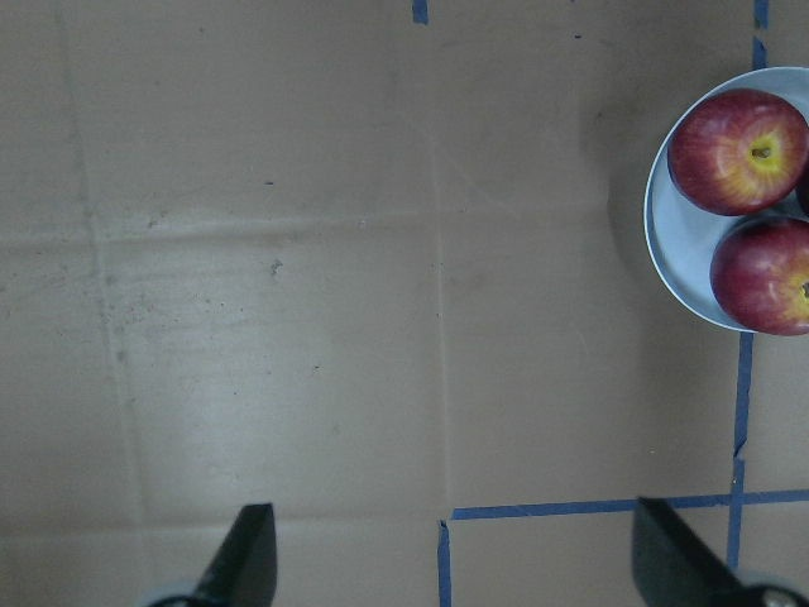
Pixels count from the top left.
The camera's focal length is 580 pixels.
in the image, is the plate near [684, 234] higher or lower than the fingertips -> higher
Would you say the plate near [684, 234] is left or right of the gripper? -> right
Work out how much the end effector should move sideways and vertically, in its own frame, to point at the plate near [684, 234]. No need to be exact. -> right 0.19 m, then up 0.08 m
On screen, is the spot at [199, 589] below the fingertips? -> yes
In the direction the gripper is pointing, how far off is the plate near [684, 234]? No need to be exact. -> about 0.28 m
